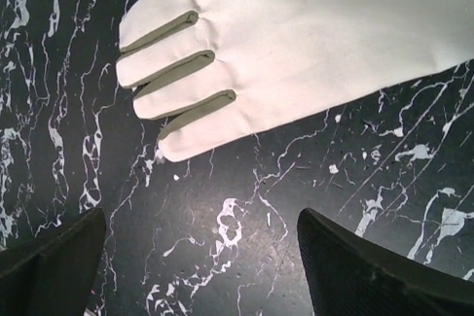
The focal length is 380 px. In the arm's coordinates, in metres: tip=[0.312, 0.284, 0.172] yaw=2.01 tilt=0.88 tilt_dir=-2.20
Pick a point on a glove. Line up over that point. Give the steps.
Glove: pixel (292, 23)
Where the gripper would land: (310, 170)
Offset right in the image ≈ -0.011 m
Offset up in the image ≈ 0.102 m
Image right, in the arm's axes = (cos(yaw), sin(yaw)) = (cos(2.01), sin(2.01)) = (-0.425, 0.905)
Image up, in the arm's axes = (-sin(yaw), cos(yaw)) = (-0.905, -0.425)
Move = offset right × image right + offset up × image up = -0.011 × (-0.425, 0.905) + 0.102 × (-0.905, -0.425) = (-0.088, -0.053) m
Target = tip + move = (0.312, 0.284) + (-0.088, -0.053) = (0.224, 0.231) m
Length of the move = √((-0.088)² + (-0.053)²) = 0.103 m
Lined up already (within 0.02 m)? 0.103 ≥ 0.02, so no
